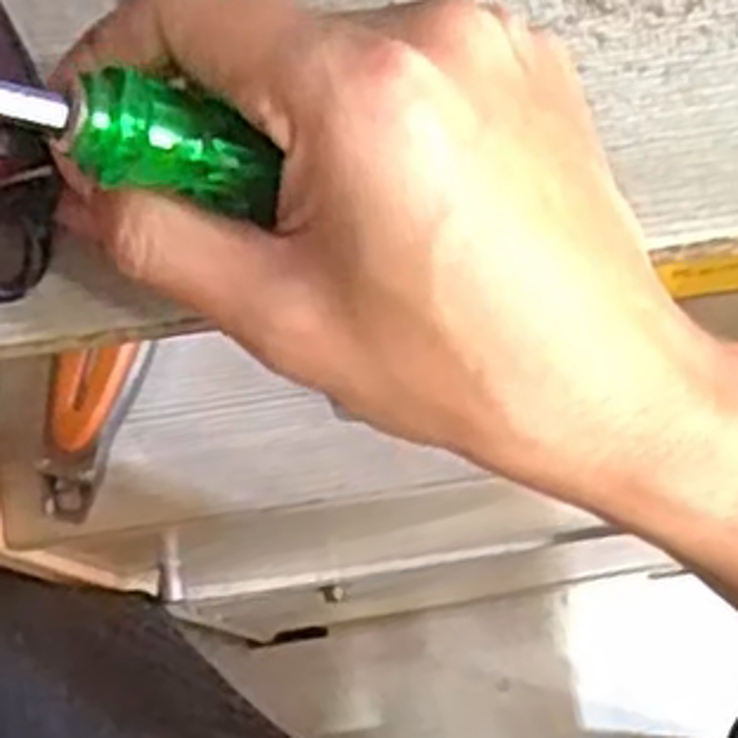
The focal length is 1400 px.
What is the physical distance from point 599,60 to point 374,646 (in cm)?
92.8

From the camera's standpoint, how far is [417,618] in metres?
1.22

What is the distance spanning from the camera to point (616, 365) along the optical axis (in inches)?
10.96

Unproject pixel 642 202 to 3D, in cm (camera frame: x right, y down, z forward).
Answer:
(6.5, -4.0, 33.0)

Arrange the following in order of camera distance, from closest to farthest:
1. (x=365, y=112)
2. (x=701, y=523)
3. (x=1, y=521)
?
(x=365, y=112)
(x=701, y=523)
(x=1, y=521)

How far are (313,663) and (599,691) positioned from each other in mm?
247

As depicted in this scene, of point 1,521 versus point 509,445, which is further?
point 1,521

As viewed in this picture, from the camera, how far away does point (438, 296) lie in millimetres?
268

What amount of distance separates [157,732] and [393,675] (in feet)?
1.89

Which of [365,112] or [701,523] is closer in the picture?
[365,112]

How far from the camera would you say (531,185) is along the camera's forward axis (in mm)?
270

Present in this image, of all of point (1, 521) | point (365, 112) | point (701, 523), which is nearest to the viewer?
point (365, 112)

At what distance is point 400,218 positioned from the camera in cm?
26.3

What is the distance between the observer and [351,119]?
0.26 metres

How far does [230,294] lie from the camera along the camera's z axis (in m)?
0.29

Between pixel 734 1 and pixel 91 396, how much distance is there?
1.126ft

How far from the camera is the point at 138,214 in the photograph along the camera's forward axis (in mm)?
291

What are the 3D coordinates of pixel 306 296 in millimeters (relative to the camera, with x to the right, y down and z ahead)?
(-12, -14, 281)

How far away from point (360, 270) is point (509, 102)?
44mm

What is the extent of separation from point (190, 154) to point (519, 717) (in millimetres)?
996

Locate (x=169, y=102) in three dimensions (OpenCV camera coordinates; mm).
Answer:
(-37, -50, 274)

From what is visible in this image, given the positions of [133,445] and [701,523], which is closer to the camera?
[701,523]

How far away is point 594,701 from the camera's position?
117.6 cm
